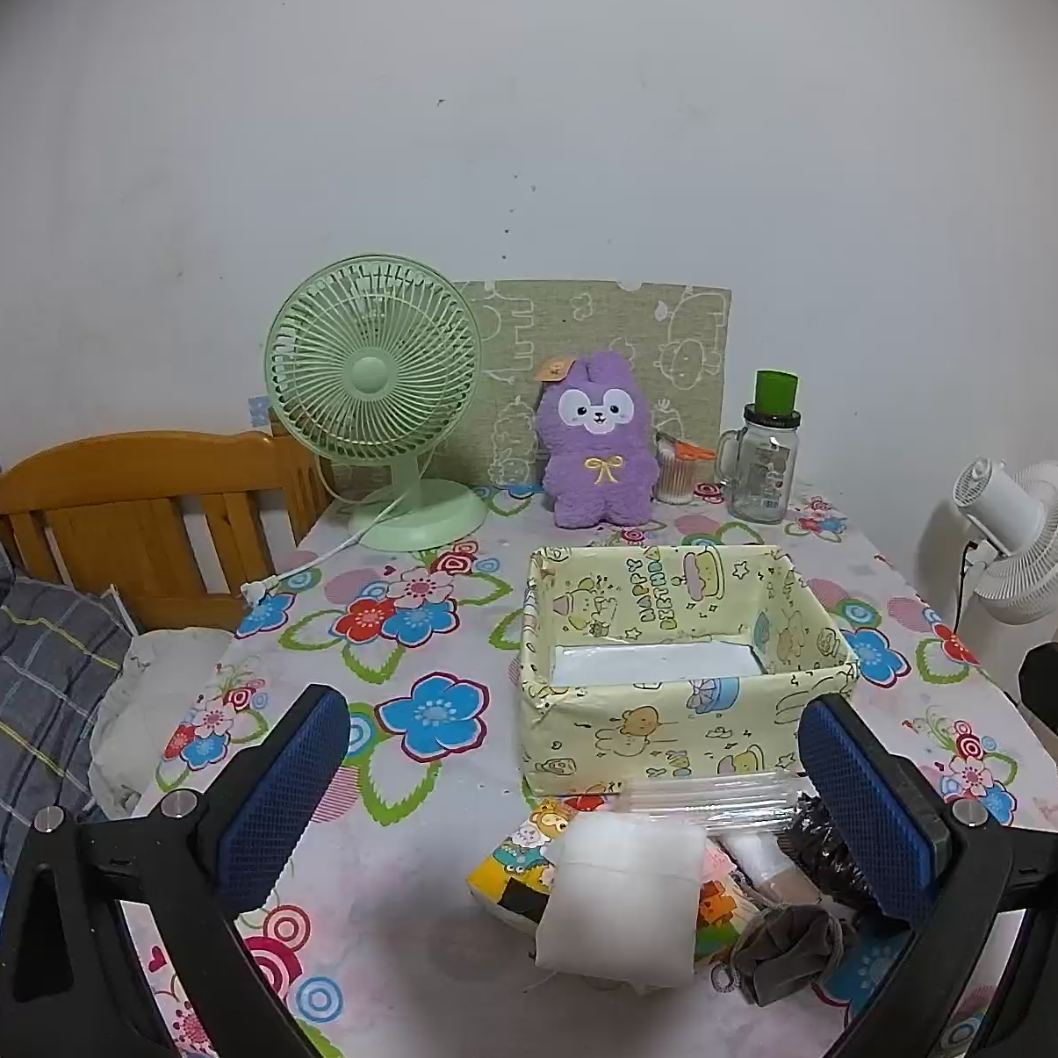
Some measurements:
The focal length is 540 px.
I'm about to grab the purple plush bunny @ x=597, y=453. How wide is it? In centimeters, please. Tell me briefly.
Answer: The purple plush bunny @ x=597, y=453 is roughly 13.7 centimeters across.
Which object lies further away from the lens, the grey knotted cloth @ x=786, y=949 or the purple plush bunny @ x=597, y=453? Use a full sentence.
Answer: For the grey knotted cloth @ x=786, y=949 versus the purple plush bunny @ x=597, y=453, the deeper object is the purple plush bunny.
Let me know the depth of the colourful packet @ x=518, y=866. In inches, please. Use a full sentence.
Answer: Relative to the camera, the colourful packet @ x=518, y=866 sits at a depth of 9.7 inches.
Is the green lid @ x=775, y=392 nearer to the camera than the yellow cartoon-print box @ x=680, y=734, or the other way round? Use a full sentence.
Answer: Depth-wise, of the yellow cartoon-print box @ x=680, y=734 and the green lid @ x=775, y=392, the nearer is the yellow cartoon-print box.
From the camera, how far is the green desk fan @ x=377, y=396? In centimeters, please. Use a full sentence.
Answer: From where the picture was taken, the green desk fan @ x=377, y=396 is about 46.7 centimeters away.
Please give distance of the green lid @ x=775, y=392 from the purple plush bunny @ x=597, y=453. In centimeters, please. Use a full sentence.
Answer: The distance separating the green lid @ x=775, y=392 and the purple plush bunny @ x=597, y=453 is roughly 22.6 centimeters.
